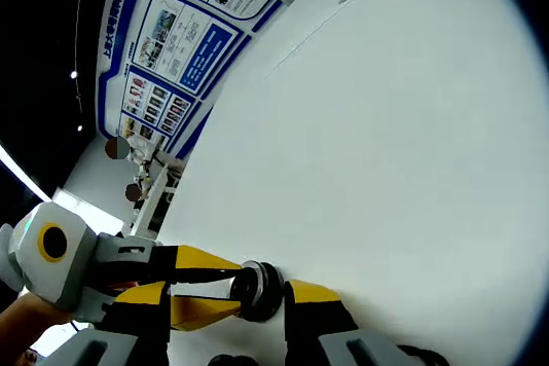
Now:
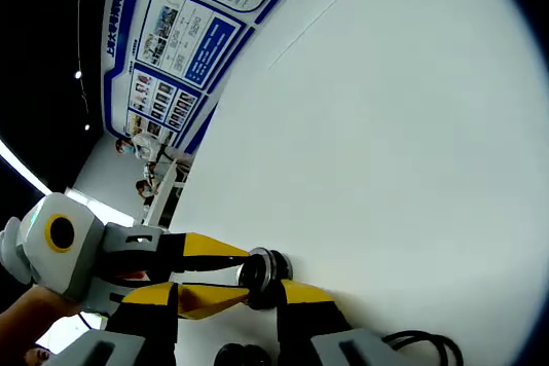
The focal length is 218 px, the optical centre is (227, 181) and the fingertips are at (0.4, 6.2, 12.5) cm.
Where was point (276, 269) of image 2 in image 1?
[268, 282]
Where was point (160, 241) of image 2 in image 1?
[153, 252]
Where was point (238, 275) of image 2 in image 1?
[229, 287]
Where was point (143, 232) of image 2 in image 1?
[135, 244]
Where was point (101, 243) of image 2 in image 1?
[93, 253]
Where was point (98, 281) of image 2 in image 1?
[90, 290]
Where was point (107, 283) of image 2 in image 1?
[99, 293]
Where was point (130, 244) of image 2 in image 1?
[122, 254]
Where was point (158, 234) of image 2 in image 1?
[151, 246]
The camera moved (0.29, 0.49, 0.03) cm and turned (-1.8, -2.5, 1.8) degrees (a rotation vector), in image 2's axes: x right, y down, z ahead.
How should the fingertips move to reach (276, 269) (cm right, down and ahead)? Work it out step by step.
Match in image 1: (268, 282)
Lens distortion: small
Without the rotation = (268, 282) rotated by (1.8, 2.5, -1.8) degrees = (280, 273)
Shift in x = 280 − 276 = 4 px, too small to triangulate
Depth ≈ 12.6 cm
Right of the camera ≈ 3.0 cm
Down from the camera ≈ 5.5 cm
Offset = (right, down, depth) − fingertips = (3.0, 5.5, 12.6) − (0.4, 6.2, 12.5) = (2.6, -0.7, 0.1) cm
Would the fingertips close on that exact spot? maybe
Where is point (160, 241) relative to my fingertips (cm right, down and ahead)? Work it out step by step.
Match in image 1: (153, 252)
Lens distortion: small
Without the rotation = (153, 252) rotated by (1.8, 2.5, -1.8) degrees = (166, 246)
Shift in x = 166 − 160 = 6 px, too small to triangulate
Depth ≈ 16.0 cm
Right of the camera ≈ -5.2 cm
Down from the camera ≈ 4.7 cm
Offset = (right, down, depth) − fingertips = (-5.2, 4.7, 16.0) − (0.4, 6.2, 12.5) = (-5.6, -1.5, 3.5) cm
Would the fingertips close on that exact spot? no
